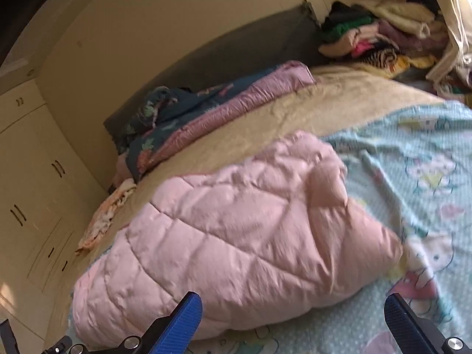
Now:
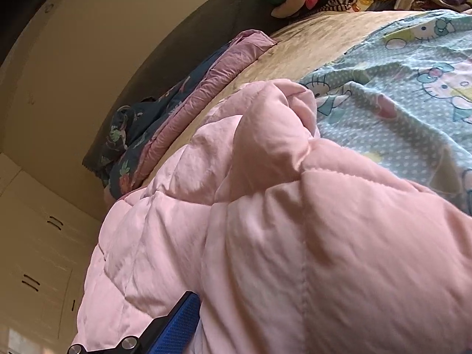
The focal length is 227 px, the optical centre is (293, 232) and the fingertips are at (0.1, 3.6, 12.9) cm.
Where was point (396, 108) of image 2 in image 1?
[384, 179]
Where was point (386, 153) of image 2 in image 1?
[370, 202]
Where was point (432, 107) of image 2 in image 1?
[405, 183]
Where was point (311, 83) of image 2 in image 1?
[338, 142]
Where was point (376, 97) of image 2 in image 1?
[376, 168]
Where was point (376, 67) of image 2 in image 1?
[383, 146]
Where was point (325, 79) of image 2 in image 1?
[349, 143]
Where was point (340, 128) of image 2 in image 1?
[349, 180]
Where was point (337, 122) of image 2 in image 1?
[348, 176]
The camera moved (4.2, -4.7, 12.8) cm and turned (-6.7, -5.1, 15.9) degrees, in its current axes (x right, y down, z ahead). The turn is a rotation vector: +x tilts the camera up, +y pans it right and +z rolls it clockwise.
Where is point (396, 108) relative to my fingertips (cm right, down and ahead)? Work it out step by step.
In image 1: (384, 179)
Lens distortion: too large to triangulate
Depth ≈ 14.8 cm
Right of the camera ≈ 8.3 cm
Down from the camera ≈ -9.9 cm
Offset = (right, down, depth) - fingertips = (8.3, -9.9, 14.8) - (0.1, 3.6, 12.9) = (8.2, -13.5, 1.9) cm
Between the fingers? no
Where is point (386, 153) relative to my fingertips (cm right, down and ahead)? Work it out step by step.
In image 1: (370, 202)
Lens distortion: too large to triangulate
Depth ≈ 14.7 cm
Right of the camera ≈ 6.7 cm
Down from the camera ≈ -5.7 cm
Offset = (right, down, depth) - fingertips = (6.7, -5.7, 14.7) - (0.1, 3.6, 12.9) = (6.6, -9.3, 1.8) cm
Between the fingers? no
